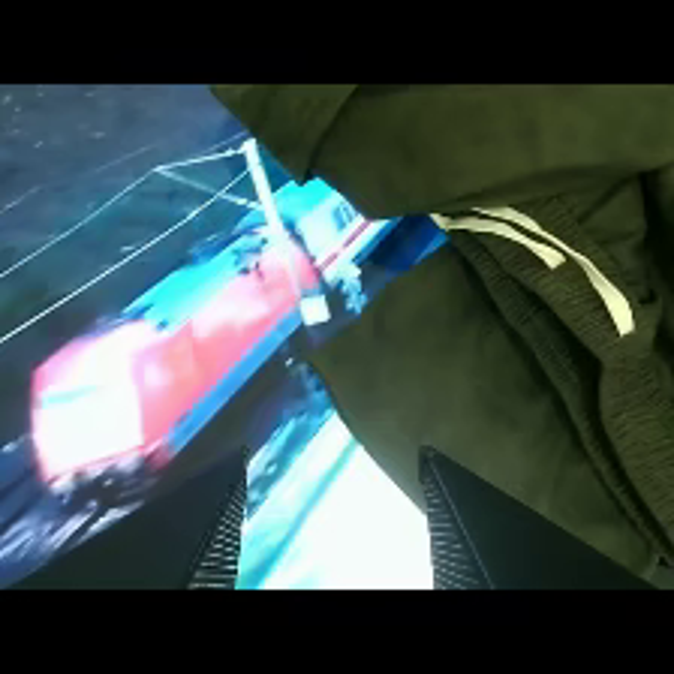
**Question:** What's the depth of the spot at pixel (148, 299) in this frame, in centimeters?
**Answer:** 44.1 cm

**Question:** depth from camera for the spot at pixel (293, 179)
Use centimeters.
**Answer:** 46.6 cm

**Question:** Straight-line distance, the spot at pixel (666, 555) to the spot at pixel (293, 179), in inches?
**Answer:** 12.7 in

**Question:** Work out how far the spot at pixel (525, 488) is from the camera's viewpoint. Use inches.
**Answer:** 16.6 in

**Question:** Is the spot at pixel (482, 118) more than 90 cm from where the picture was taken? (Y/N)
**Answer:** N

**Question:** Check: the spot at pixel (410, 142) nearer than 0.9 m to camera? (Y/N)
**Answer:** Y

